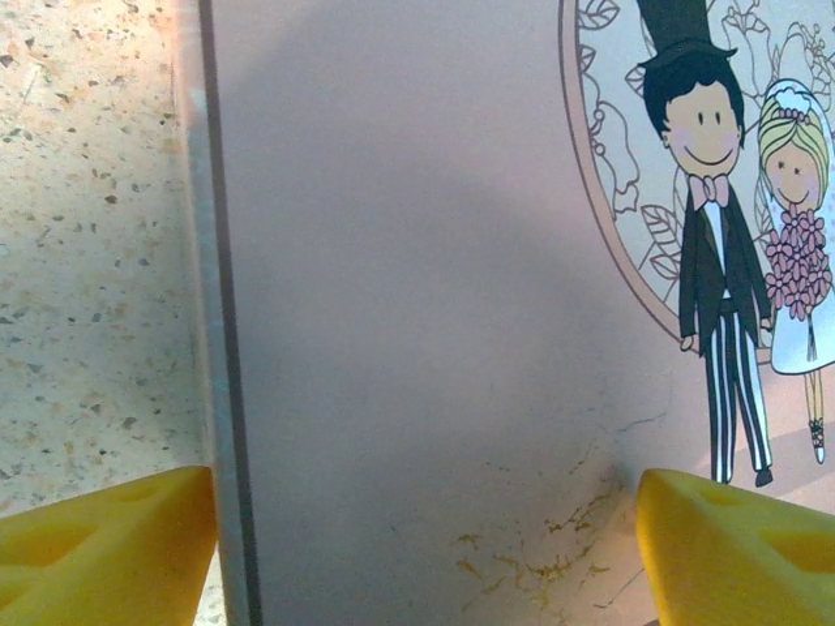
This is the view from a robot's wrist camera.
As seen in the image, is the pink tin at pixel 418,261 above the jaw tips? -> Yes.
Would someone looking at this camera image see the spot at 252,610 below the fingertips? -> Yes.
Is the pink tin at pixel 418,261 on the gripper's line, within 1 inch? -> No.
